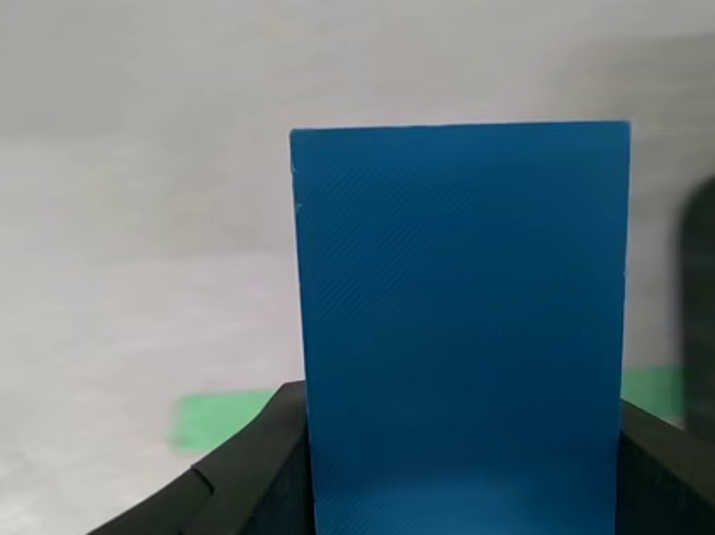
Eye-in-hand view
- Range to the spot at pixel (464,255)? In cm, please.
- 7.9 centimetres.
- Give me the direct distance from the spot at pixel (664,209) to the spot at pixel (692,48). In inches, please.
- 2.2 inches.
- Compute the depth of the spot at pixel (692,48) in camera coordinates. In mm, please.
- 223 millimetres.
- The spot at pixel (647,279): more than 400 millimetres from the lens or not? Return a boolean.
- False
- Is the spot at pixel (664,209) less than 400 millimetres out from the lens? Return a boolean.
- True
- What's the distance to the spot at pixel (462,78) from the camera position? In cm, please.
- 22.2 centimetres.
